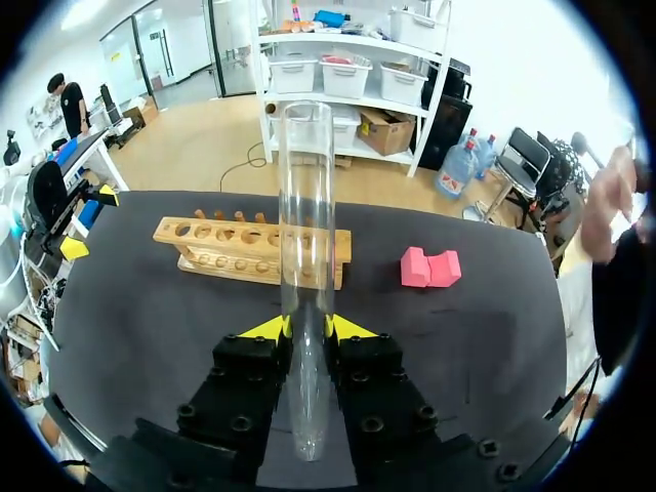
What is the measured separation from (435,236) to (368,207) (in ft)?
0.42

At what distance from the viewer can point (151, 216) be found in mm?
340

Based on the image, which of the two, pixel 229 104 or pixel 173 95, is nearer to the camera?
pixel 229 104

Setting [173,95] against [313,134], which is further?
[173,95]

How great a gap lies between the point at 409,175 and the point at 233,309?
1.68 m

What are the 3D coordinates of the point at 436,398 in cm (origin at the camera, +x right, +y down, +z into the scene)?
(15.7, 20.7, 18.9)

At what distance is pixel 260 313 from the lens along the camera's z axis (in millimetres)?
259

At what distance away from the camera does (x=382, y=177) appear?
1.55m

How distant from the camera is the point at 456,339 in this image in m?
0.23

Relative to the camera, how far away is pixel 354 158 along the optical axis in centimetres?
168.3

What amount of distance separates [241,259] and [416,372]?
277 millimetres

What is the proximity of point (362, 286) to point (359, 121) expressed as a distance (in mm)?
1344

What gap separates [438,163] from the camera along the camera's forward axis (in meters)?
1.56

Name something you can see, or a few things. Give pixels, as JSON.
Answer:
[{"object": "clear test tube", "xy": [308, 236]}]

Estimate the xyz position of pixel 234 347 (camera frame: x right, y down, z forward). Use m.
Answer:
(-0.031, 0.042, 0.072)

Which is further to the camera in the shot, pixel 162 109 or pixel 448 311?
pixel 162 109

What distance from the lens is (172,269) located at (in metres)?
0.28

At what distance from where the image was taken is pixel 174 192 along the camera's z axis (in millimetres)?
377
